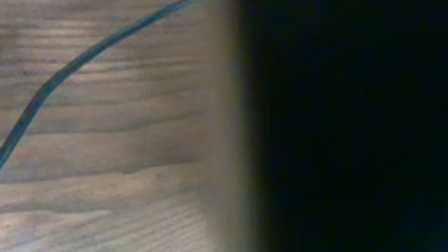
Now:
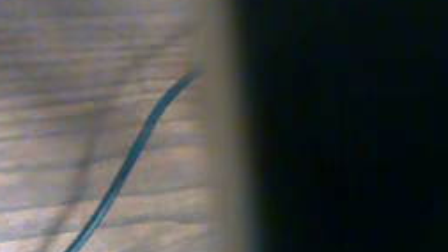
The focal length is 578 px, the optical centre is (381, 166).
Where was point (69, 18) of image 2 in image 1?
out of view
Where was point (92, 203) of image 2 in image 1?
out of view
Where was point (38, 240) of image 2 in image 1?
out of view
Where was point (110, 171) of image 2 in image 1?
out of view
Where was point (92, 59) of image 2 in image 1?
out of view
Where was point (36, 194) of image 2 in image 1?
out of view
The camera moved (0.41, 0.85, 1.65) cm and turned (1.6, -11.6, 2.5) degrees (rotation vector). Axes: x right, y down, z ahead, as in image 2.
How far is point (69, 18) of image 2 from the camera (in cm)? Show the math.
Same point in image 1: out of view, so can't triangulate
Estimated depth ≈ 29.9 cm
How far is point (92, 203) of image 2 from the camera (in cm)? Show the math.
Same point in image 1: out of view, so can't triangulate
Estimated depth ≈ 29.5 cm
